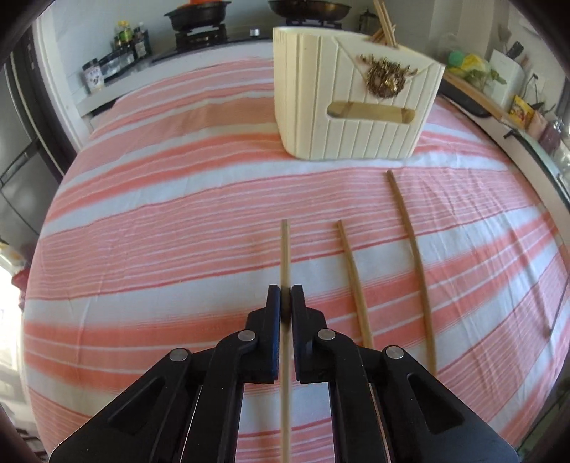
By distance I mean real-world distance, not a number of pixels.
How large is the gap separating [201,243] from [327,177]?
0.124 meters

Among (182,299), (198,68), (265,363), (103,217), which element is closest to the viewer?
(265,363)

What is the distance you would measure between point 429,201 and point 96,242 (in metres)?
0.332

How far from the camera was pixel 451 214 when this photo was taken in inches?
6.98

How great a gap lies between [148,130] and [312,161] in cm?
24.8

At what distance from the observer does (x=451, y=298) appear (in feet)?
0.433

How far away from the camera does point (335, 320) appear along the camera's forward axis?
0.130 metres

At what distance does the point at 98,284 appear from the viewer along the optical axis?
135 millimetres

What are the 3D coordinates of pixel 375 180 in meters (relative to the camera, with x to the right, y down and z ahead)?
(0.089, -0.053, 0.195)

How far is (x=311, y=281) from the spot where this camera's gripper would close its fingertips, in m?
0.024

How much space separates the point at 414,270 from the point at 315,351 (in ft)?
0.374

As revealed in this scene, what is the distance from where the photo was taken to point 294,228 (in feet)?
0.545

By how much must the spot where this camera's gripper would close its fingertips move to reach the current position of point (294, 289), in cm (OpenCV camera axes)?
(0.6, -0.6, -1.4)

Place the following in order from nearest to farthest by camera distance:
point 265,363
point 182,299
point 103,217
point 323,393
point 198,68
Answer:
point 265,363, point 323,393, point 182,299, point 103,217, point 198,68

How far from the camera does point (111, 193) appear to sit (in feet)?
0.617

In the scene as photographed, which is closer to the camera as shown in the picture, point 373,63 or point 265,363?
point 265,363

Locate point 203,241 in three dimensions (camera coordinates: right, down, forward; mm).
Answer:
(-60, 4, 159)

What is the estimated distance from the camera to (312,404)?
101 millimetres

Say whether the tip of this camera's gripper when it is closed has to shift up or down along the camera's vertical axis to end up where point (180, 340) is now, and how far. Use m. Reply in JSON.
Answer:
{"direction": "down", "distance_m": 0.033}

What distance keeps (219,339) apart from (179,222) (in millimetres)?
100

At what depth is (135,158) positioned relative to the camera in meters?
0.217

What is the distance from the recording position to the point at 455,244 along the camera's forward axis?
0.159 meters

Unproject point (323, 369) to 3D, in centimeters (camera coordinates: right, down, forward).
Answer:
(1.4, 4.8, 6.8)

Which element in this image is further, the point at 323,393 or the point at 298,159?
the point at 298,159

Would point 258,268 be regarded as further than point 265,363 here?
Yes

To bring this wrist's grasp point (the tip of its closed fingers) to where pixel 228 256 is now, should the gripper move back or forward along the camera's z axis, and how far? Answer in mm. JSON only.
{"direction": "forward", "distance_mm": 22}

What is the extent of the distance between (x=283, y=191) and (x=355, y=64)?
124mm
